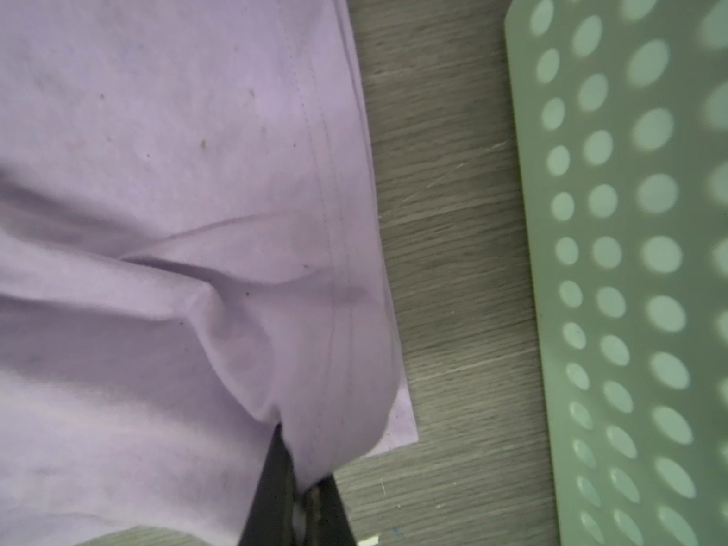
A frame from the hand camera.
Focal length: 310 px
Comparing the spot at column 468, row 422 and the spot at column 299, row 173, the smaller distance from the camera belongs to the spot at column 299, row 173.
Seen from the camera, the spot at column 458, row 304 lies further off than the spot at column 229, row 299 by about 3.1 centimetres.
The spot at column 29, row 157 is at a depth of 9.2 centimetres.
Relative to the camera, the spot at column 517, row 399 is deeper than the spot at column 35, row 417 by 5.2 centimetres.
